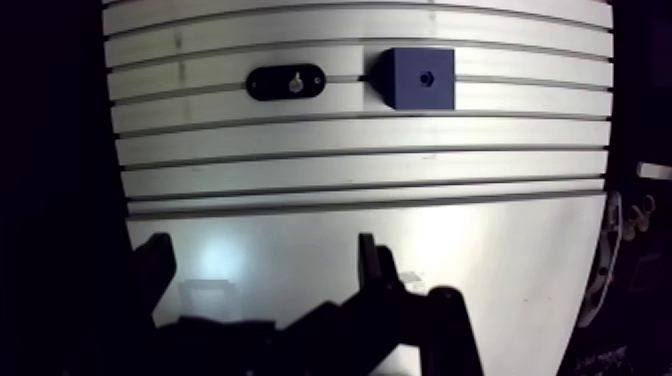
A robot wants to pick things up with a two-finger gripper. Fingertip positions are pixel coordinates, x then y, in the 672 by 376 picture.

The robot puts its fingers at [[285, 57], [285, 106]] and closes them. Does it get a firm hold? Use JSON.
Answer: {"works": true}

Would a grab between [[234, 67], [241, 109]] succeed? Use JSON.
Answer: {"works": false, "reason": "misses"}

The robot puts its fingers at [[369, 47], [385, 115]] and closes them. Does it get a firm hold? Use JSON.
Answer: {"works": false, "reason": "slips"}

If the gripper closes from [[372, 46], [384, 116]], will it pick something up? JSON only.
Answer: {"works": false, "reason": "slips"}

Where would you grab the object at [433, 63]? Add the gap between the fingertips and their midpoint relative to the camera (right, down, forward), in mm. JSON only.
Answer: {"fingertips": [[410, 42], [412, 113]], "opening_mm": 90, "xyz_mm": [99, -149, 452]}

